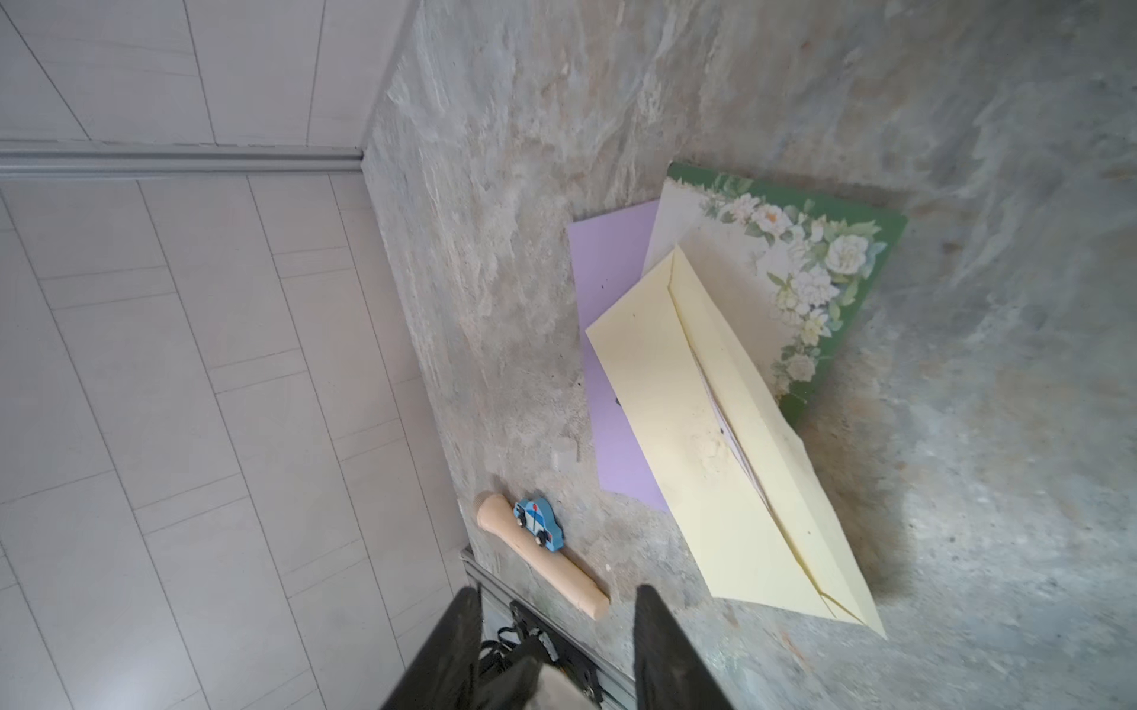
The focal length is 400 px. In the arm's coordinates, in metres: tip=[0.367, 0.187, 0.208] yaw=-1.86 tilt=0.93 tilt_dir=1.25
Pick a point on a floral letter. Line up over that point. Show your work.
Floral letter: pixel (800, 271)
Spot straight below the gripper: (848, 383)
Offset right in the image ≈ -0.030 m
Offset up in the image ≈ 0.048 m
Image right, in the arm's axes = (cos(yaw), sin(yaw)) = (cos(-1.86), sin(-1.86)) = (-0.285, -0.958)
Image up, in the arm's axes = (-sin(yaw), cos(yaw)) = (0.958, -0.285)
Move = offset right × image right + offset up × image up = -0.030 × (-0.285, -0.958) + 0.048 × (0.958, -0.285) = (0.055, 0.015) m
New position = tip + move = (0.367, 0.187) + (0.055, 0.015) = (0.422, 0.202) m
Distance to move = √(0.055² + 0.015²) = 0.057 m
Lined up to begin with (within 0.02 m)? 0.057 ≥ 0.02, so no
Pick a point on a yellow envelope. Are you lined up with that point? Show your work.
Yellow envelope: pixel (708, 442)
Spot straight below the gripper: (848, 383)
Offset right in the image ≈ -0.059 m
Offset up in the image ≈ -0.060 m
Image right, in the arm's axes = (cos(yaw), sin(yaw)) = (cos(-1.86), sin(-1.86)) = (-0.285, -0.958)
Image up, in the arm's axes = (-sin(yaw), cos(yaw)) = (0.958, -0.285)
Move = offset right × image right + offset up × image up = -0.059 × (-0.285, -0.958) + (-0.060) × (0.958, -0.285) = (-0.041, 0.074) m
New position = tip + move = (0.367, 0.187) + (-0.041, 0.074) = (0.326, 0.261) m
Distance to move = √((-0.041)² + 0.074²) = 0.085 m
Lined up (within 0.02 m)? 0.085 ≥ 0.02, so no
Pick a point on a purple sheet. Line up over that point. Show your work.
Purple sheet: pixel (614, 277)
Spot straight below the gripper: (848, 383)
Offset right in the image ≈ -0.156 m
Offset up in the image ≈ 0.024 m
Image right, in the arm's axes = (cos(yaw), sin(yaw)) = (cos(-1.86), sin(-1.86)) = (-0.285, -0.958)
Image up, in the arm's axes = (-sin(yaw), cos(yaw)) = (0.958, -0.285)
Move = offset right × image right + offset up × image up = -0.156 × (-0.285, -0.958) + 0.024 × (0.958, -0.285) = (0.067, 0.143) m
New position = tip + move = (0.367, 0.187) + (0.067, 0.143) = (0.434, 0.330) m
Distance to move = √(0.067² + 0.143²) = 0.158 m
Lined up to begin with (within 0.02 m)? 0.158 ≥ 0.02, so no
